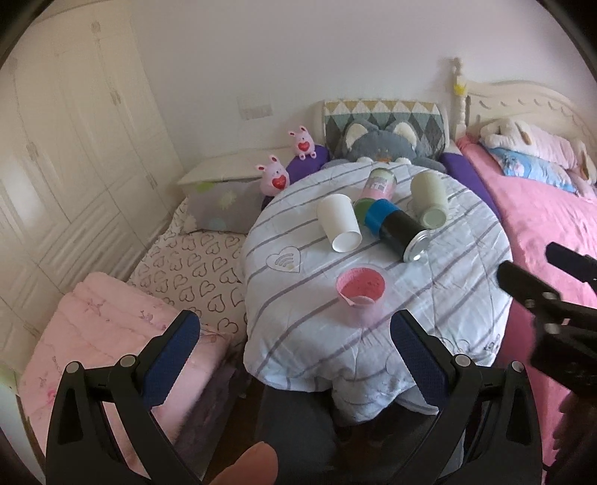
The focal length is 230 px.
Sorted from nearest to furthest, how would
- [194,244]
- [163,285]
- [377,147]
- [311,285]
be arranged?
1. [311,285]
2. [377,147]
3. [163,285]
4. [194,244]

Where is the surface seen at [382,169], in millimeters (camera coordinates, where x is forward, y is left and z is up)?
(461, -197, 166)

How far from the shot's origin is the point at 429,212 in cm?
36.8

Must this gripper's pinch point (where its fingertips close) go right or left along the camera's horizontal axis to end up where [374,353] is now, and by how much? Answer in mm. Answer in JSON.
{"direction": "right", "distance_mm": 108}

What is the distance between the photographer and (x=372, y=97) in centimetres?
109.7

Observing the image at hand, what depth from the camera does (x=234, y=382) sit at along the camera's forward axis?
71.2 centimetres

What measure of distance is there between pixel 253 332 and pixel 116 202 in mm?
1703

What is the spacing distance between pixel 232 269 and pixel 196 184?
0.824m

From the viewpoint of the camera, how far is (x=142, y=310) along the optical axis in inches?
27.69

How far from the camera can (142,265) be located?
1.229 metres

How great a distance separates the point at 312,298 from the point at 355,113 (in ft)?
3.629

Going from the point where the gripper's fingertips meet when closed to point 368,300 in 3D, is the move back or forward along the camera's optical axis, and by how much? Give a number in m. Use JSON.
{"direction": "forward", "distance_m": 0.123}

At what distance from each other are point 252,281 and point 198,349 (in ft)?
1.264

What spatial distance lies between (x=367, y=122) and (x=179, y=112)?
1.547 metres

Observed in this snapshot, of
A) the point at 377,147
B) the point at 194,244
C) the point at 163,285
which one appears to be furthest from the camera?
the point at 194,244

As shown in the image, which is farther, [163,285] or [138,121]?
[138,121]

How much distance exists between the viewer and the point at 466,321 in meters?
0.247

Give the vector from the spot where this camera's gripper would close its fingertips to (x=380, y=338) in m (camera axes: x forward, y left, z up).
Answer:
(0.144, -0.117, -0.090)

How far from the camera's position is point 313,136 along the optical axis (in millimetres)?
1212

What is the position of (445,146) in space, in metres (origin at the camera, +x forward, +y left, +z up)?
(0.931, -0.800, 0.520)

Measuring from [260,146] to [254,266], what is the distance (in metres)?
1.443

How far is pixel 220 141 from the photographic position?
5.505 ft

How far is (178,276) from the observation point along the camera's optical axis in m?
1.081

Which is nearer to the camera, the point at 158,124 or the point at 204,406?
the point at 204,406

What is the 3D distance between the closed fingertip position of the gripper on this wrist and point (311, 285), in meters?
0.234

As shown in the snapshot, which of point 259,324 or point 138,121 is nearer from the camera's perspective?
point 259,324

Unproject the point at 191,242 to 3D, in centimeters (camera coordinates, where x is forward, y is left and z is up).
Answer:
(126.7, 59.6, 1.7)
